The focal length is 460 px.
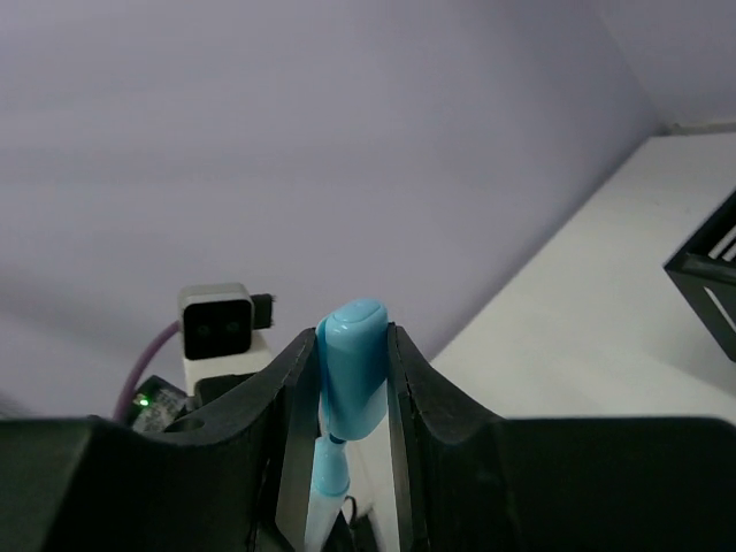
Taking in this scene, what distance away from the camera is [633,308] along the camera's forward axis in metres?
0.516

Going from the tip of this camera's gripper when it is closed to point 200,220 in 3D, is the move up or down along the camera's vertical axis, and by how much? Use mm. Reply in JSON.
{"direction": "up", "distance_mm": 101}

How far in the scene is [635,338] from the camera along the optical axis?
0.486 meters

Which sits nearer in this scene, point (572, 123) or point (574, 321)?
point (574, 321)

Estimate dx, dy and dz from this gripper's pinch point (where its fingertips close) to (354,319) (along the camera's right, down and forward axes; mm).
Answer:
(1, -7, -13)

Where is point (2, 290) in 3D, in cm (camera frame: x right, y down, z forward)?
(-47.5, 1.4, 58.1)

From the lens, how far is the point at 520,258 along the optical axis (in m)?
0.757

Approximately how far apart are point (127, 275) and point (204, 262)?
0.103 metres

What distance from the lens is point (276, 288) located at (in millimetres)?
680

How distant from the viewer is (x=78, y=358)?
633mm

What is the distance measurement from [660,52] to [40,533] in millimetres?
811

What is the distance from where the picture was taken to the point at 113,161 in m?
0.576

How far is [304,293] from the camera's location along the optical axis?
27.27 inches

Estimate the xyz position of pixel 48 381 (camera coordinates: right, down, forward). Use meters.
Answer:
(-0.452, 0.143, 0.632)

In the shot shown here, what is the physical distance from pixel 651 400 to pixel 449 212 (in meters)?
0.386

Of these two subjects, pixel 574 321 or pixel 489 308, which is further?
pixel 489 308

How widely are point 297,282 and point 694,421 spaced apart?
0.665 metres

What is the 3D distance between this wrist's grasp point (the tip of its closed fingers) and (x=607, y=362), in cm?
43.7

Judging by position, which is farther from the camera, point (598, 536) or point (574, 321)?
point (574, 321)

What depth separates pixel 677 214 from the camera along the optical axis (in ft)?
1.867

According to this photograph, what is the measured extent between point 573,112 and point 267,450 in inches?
30.59

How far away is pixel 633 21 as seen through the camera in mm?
625

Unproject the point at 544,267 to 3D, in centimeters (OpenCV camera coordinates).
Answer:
(26.8, -1.8, 69.7)

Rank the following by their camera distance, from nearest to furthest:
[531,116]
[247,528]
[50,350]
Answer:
[247,528] → [50,350] → [531,116]

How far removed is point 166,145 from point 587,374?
58.5 cm

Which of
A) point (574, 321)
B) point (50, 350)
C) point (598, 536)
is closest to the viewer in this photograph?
point (598, 536)

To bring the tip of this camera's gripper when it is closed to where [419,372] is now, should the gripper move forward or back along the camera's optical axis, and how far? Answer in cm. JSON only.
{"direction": "back", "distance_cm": 4.6}
